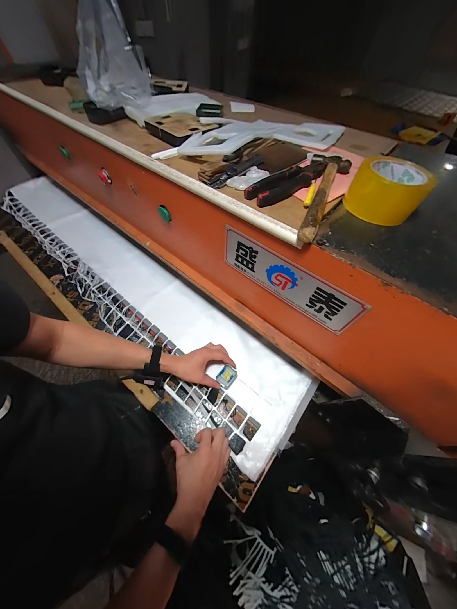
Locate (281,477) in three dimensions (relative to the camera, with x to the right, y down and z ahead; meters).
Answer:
(0.265, 0.868, 0.994)

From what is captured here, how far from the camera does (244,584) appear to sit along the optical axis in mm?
770

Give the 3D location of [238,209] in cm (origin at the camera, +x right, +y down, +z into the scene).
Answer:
(1.7, -15.9, 33.2)

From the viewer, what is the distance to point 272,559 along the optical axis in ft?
2.577

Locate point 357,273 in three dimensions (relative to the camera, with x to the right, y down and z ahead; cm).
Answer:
(17.5, -4.2, 26.9)

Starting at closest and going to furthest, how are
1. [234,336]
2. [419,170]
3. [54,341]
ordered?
[419,170], [54,341], [234,336]

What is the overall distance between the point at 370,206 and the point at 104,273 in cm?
78.7

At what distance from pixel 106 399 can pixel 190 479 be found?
0.795ft

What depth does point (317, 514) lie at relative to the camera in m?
0.854

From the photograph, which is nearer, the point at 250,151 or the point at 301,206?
the point at 301,206

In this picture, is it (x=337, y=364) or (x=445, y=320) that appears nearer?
(x=445, y=320)

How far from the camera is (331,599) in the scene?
678 millimetres

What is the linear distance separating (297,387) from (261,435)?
0.481 feet

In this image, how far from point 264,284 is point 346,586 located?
3.668 ft

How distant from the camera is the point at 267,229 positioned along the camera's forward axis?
1.042 feet

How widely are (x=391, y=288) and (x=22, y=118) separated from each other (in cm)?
129.0

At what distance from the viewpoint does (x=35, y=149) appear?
848mm

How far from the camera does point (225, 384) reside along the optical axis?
1.675ft

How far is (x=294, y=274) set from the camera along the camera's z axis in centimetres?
34.0

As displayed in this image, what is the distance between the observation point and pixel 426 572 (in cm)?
96.5

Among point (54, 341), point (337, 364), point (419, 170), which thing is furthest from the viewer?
point (337, 364)

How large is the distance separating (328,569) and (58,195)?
1.949 m

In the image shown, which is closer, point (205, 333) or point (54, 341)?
point (54, 341)
